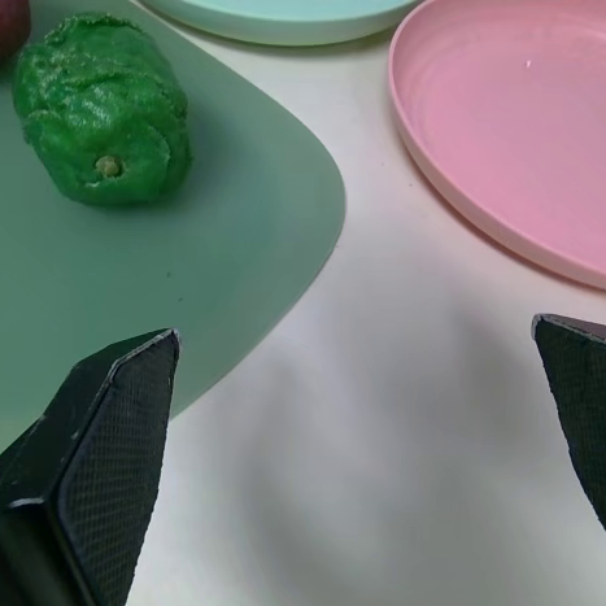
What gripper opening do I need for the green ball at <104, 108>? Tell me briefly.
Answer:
To fit around the green ball at <104, 108>, the fingers should spread 0.052 m.
